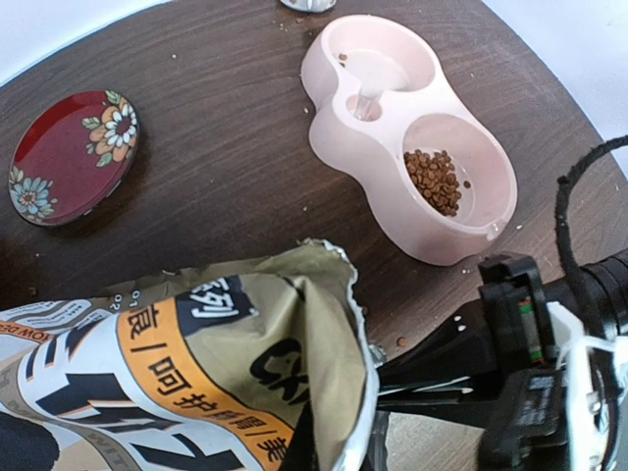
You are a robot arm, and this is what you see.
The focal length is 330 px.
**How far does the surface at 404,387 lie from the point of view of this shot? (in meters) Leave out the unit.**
0.156

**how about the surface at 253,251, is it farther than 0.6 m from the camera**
nope

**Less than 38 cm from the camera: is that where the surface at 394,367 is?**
yep

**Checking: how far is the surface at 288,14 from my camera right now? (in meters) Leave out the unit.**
0.374

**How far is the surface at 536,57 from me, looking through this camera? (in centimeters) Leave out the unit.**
47.5

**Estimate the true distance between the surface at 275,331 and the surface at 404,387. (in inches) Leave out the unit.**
3.8

